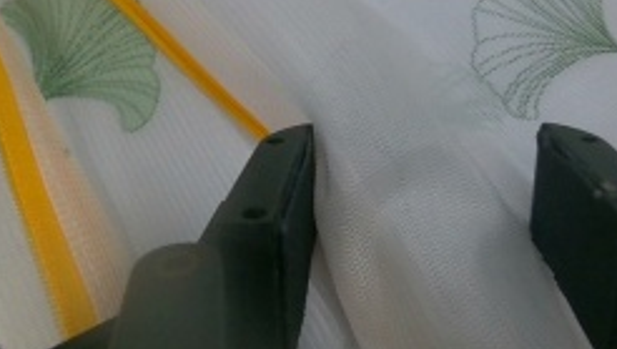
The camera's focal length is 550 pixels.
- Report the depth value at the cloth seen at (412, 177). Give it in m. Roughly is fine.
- about 0.09m
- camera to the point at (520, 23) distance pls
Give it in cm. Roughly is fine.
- about 12cm
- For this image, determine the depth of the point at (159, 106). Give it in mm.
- about 121mm
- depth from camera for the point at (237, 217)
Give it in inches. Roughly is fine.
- about 3in
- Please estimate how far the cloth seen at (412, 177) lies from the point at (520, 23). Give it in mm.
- about 56mm
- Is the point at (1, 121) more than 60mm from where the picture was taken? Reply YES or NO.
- YES
